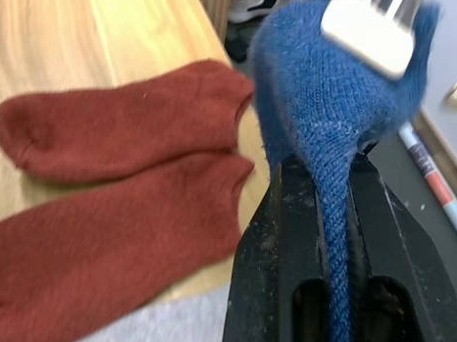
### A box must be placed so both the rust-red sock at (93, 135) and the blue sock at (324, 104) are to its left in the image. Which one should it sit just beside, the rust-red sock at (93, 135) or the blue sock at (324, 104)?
the blue sock

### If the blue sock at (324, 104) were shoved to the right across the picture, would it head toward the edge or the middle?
the edge

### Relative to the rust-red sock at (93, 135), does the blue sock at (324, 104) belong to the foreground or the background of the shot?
the foreground

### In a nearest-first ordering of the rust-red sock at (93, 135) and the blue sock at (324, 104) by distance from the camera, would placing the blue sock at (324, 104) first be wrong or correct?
correct

